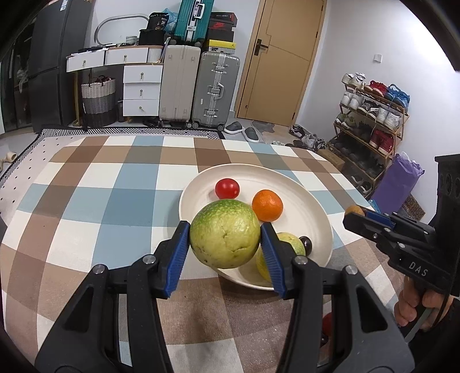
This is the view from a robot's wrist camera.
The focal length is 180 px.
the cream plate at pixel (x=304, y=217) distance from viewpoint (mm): 242
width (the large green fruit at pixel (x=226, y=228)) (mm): 45
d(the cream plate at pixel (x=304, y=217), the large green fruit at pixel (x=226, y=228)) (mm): 186
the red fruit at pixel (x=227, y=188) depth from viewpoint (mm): 225
